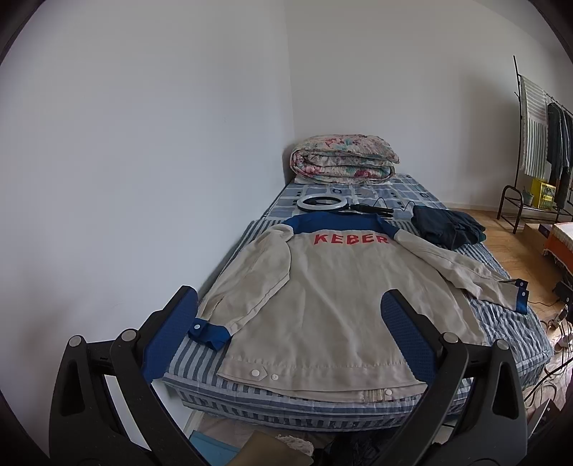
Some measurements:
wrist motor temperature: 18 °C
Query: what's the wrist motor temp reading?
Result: 18 °C
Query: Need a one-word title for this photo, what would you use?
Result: Bedroom
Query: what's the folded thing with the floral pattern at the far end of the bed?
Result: A folded floral quilt or comforter
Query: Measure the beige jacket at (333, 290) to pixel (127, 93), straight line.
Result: 63.3cm
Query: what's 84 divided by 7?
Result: It's 12
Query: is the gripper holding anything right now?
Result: No, the gripper's jaws are open and empty.
